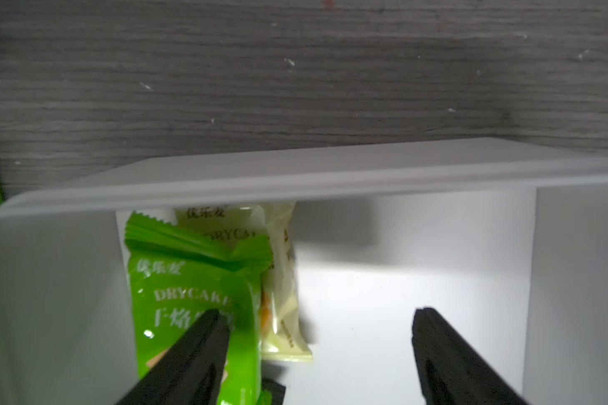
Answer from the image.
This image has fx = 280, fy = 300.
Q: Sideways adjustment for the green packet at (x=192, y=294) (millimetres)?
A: Left by 40 mm
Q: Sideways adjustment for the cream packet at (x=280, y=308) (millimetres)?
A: Left by 12 mm
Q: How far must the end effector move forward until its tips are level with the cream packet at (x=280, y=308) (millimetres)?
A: Approx. 15 mm
